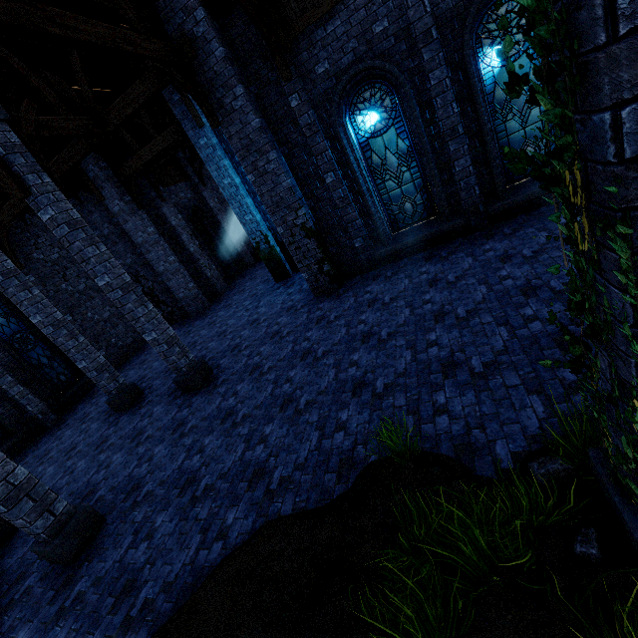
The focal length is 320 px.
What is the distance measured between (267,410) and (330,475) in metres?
2.28

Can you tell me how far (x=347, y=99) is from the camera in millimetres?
7867

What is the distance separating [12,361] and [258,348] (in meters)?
9.84

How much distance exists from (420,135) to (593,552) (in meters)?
7.93

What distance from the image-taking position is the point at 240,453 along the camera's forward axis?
18.0ft

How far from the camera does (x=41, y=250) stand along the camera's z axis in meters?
13.3

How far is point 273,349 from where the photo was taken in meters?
8.38

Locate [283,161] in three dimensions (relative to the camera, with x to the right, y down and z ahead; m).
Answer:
(-0.94, -4.19, 8.52)

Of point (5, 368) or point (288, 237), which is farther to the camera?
point (5, 368)

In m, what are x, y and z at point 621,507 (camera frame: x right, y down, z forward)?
(2.13, 1.33, 2.25)

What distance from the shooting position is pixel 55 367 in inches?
507

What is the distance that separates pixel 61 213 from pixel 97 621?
709cm

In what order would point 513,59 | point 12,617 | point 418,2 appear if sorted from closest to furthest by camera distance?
point 12,617 → point 418,2 → point 513,59

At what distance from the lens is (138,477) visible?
6.37 meters

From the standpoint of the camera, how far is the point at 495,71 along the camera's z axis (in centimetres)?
709

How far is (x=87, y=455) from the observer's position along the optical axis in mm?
8359

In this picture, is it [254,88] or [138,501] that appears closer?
[138,501]

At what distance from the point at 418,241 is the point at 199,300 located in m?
11.2

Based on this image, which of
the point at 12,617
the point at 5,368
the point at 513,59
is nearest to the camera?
the point at 12,617

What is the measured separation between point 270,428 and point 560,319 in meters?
4.88

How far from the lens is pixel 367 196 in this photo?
845cm

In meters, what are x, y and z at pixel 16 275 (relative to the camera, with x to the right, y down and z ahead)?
(-7.82, -1.12, 8.24)

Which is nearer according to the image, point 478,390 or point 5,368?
point 478,390
